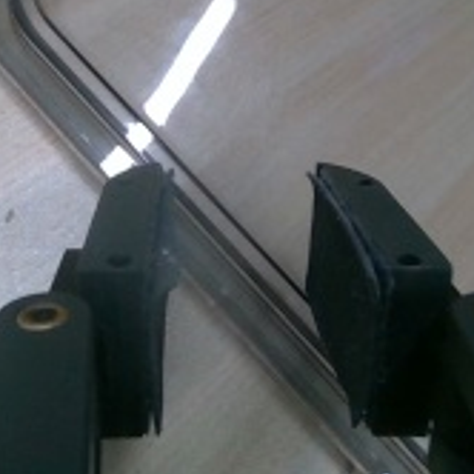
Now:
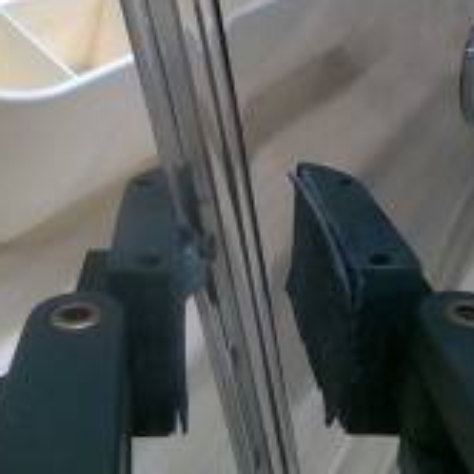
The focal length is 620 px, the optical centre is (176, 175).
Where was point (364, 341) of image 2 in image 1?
on the gripper
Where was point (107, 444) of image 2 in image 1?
on the gripper
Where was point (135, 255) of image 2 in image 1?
on the gripper
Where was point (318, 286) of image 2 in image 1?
on the gripper
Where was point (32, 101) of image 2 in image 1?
out of view
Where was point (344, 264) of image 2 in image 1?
on the gripper
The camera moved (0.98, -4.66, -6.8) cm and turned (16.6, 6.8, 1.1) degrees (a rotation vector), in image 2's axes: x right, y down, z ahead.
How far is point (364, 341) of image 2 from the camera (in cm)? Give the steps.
Match in image 1: it moves with the camera, so can't triangulate
Depth by eye ≈ 7.7 cm
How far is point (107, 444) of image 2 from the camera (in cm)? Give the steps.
Match in image 1: it moves with the camera, so can't triangulate
Depth by eye ≈ 5.2 cm
